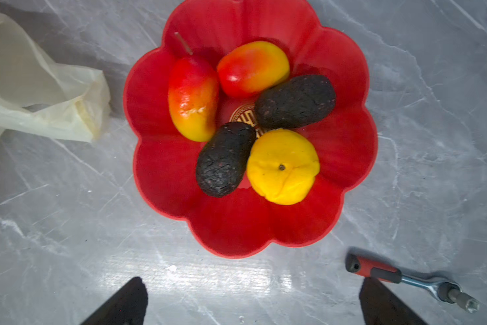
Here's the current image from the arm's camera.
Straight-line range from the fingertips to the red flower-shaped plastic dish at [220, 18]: 235 mm.
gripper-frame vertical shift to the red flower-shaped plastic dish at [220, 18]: 108 mm up.
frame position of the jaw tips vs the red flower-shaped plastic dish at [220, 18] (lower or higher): Lower.
